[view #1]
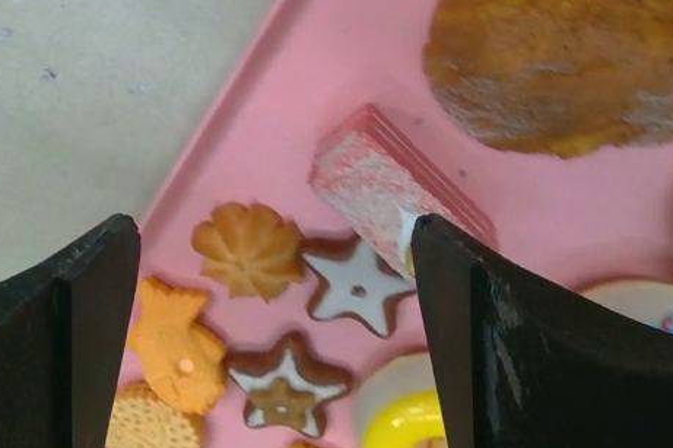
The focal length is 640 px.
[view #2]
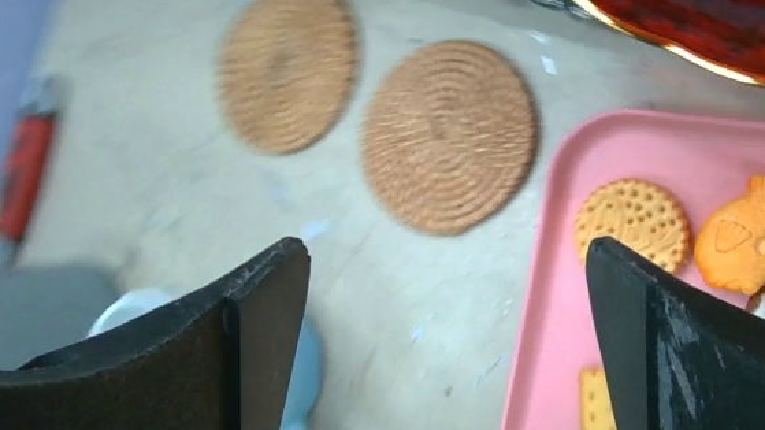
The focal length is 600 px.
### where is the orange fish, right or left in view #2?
Right.

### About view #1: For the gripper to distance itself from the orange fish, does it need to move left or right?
Right.

